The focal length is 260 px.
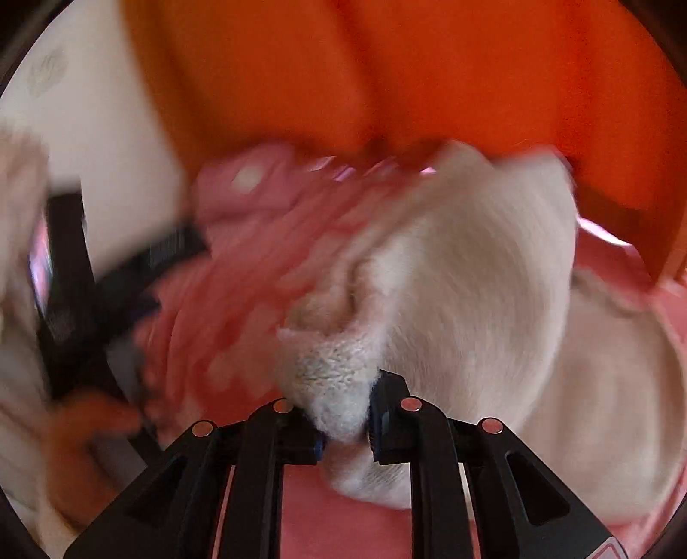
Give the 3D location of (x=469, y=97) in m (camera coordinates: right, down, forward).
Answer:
(0.189, -0.285, 0.291)

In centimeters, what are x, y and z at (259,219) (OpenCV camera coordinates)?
(-15.6, -12.6, 46.9)

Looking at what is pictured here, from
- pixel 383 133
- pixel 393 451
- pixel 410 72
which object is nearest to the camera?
pixel 393 451

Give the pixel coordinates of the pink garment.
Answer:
(241,301)

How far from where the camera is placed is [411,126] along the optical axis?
0.379 m

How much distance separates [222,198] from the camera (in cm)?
47.5

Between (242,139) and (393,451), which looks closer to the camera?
(393,451)

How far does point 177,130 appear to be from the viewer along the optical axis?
451 millimetres

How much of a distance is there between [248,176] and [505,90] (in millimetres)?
479

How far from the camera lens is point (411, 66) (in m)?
0.278

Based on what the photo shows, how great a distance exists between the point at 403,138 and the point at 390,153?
1.60 inches

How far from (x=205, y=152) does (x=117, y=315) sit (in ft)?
1.784

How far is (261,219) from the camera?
46.9 cm

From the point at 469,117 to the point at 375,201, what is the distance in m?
0.227

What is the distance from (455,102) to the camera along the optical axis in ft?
1.016

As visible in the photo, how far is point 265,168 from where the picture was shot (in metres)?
0.464

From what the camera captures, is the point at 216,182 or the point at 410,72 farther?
the point at 216,182

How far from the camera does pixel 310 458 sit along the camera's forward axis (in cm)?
6.9
